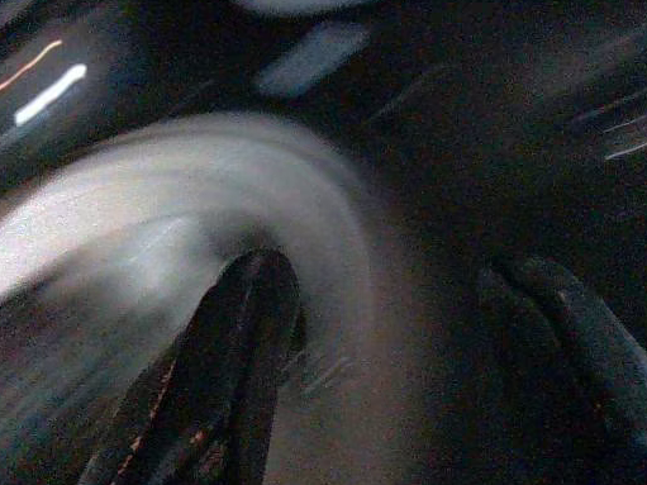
Question: Pixel (247, 266) or pixel (127, 400): which one is farther away from the camera? Tell me briefly.
Answer: Pixel (247, 266) is the farther one.

Question: how far behind pixel (538, 262), depth-wise, is pixel (337, 201)? A rough figure will do. Tell me briefly.
Answer: Depth difference is 205 millimetres.

Question: What depth does the camera see pixel (577, 403) at? A rough figure will do. Tell me briefly.
Answer: Around 64 millimetres.

Question: What's the length of the vector from pixel (591, 348) to pixel (247, 266)? A rough figure will do. Tell me briefly.
Answer: It comes to 54 millimetres.

Question: Is pixel (586, 314) in excess of 30 millimetres from the lens?
Answer: yes

